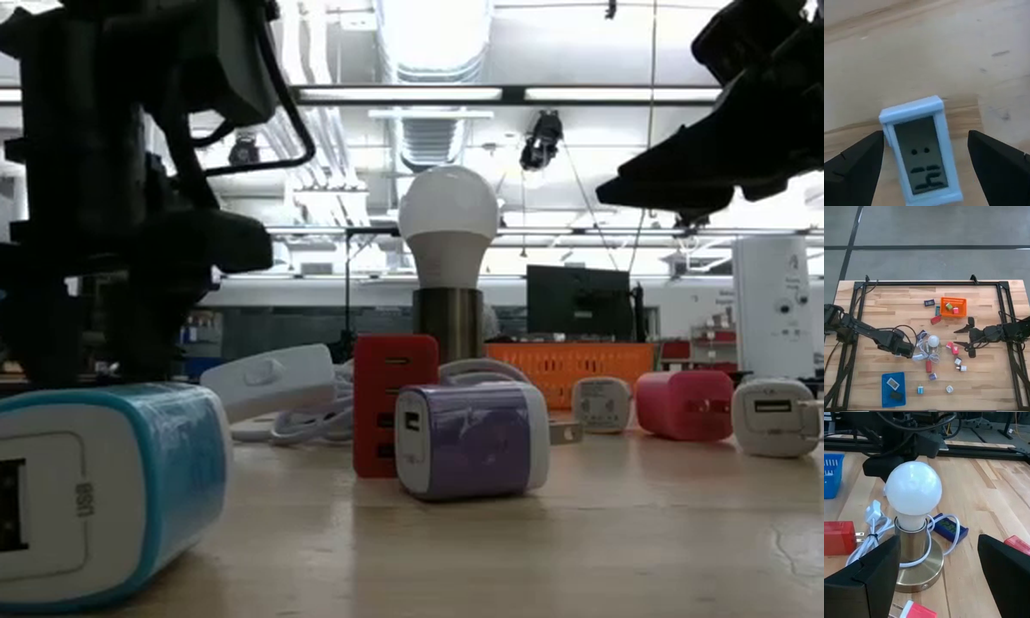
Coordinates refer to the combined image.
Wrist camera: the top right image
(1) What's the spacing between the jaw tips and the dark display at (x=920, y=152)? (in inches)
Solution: about 0.4 in
